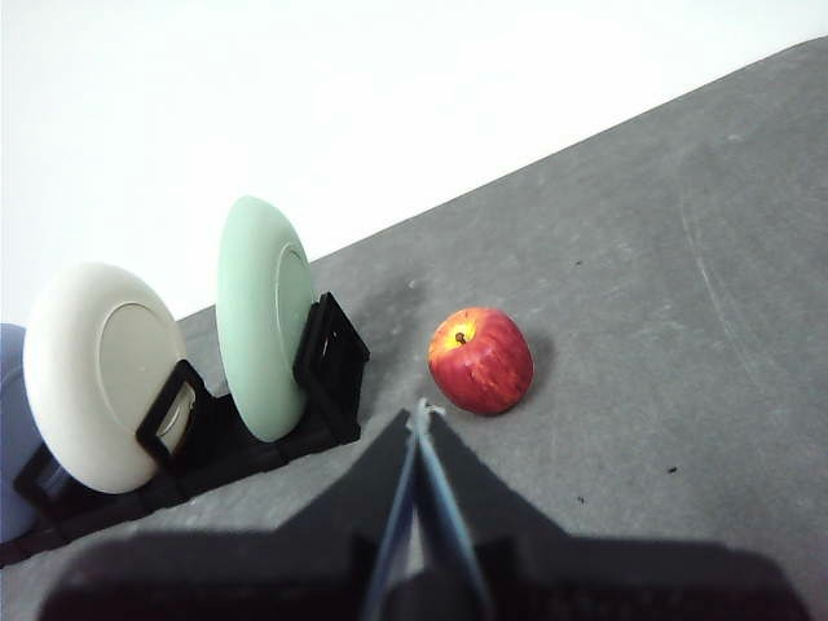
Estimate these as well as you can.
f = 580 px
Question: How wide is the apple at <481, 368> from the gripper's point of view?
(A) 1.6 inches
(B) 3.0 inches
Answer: (B)

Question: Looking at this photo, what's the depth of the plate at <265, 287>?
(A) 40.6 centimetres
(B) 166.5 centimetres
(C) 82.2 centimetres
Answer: (A)

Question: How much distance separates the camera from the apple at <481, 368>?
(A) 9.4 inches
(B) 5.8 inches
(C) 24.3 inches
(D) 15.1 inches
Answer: (D)

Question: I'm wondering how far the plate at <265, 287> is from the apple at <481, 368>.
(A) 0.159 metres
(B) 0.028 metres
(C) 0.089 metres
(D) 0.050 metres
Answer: (A)

